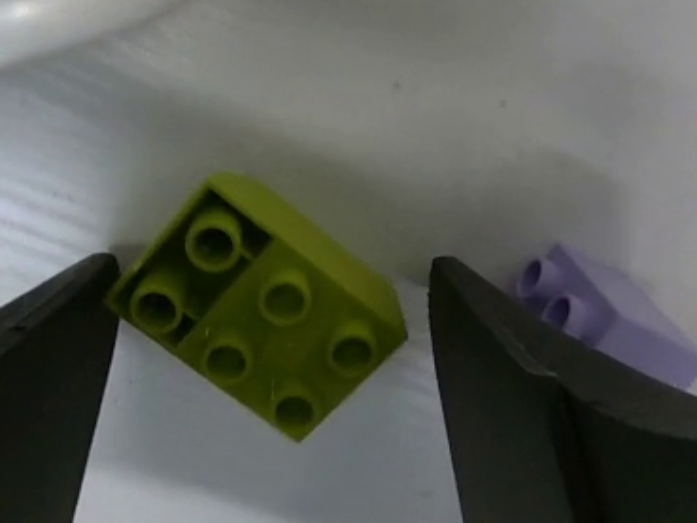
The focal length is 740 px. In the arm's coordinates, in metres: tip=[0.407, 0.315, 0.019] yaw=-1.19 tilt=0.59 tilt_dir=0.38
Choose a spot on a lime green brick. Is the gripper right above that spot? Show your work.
Lime green brick: pixel (242, 287)
Where the gripper would land: (271, 272)
Gap right in the image ≈ -0.004 m
Gap up in the image ≈ 0.007 m (measured parallel to the ground, though from here the point appears below the landing spot)
Image right, in the arm's axes = (cos(yaw), sin(yaw)) = (cos(-1.19), sin(-1.19)) = (0.372, -0.928)
Image up, in the arm's axes = (-sin(yaw), cos(yaw)) = (0.928, 0.372)
Move = gap right × image right + gap up × image up = -0.004 × (0.372, -0.928) + 0.007 × (0.928, 0.372) = (0.005, 0.006) m
Target = tip + move = (0.407, 0.315) + (0.005, 0.006) = (0.412, 0.321) m
Length of the move = √(0.005² + 0.006²) = 0.008 m
Lined up (within 0.02 m)? 0.008 < 0.02, so yes
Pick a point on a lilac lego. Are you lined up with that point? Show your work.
Lilac lego: pixel (592, 301)
Where the gripper would land: (271, 272)
Gap right in the image ≈ 0.057 m
Gap up in the image ≈ 0.003 m
Image right, in the arm's axes = (cos(yaw), sin(yaw)) = (cos(-1.19), sin(-1.19)) = (0.372, -0.928)
Image up, in the arm's axes = (-sin(yaw), cos(yaw)) = (0.928, 0.372)
Move = gap right × image right + gap up × image up = 0.057 × (0.372, -0.928) + 0.003 × (0.928, 0.372) = (0.024, -0.052) m
Target = tip + move = (0.407, 0.315) + (0.024, -0.052) = (0.431, 0.263) m
Length of the move = √(0.024² + (-0.052)²) = 0.057 m
Lined up (within 0.02 m)? 0.057 ≥ 0.02, so no
